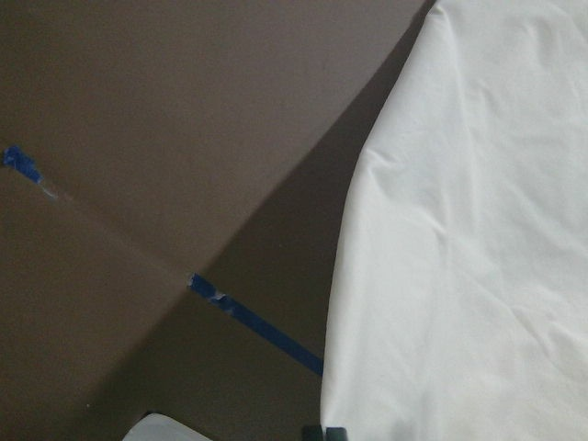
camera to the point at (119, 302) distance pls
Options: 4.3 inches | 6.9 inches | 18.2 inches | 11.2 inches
11.2 inches
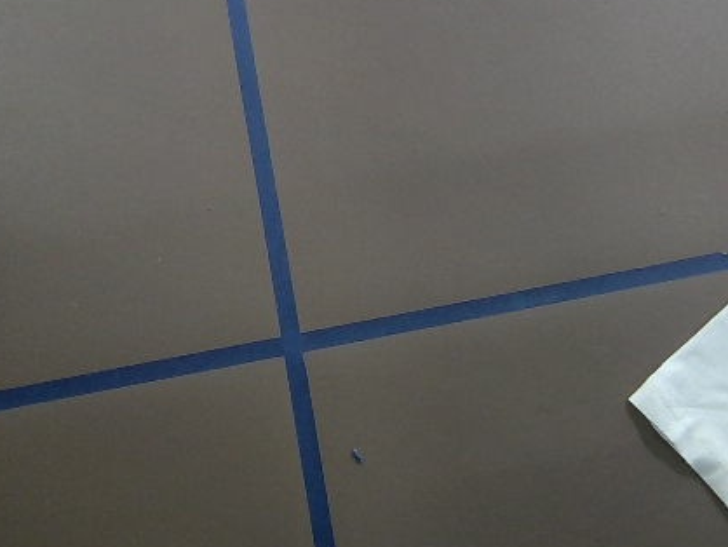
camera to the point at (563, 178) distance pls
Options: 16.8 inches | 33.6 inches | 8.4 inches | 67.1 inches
16.8 inches
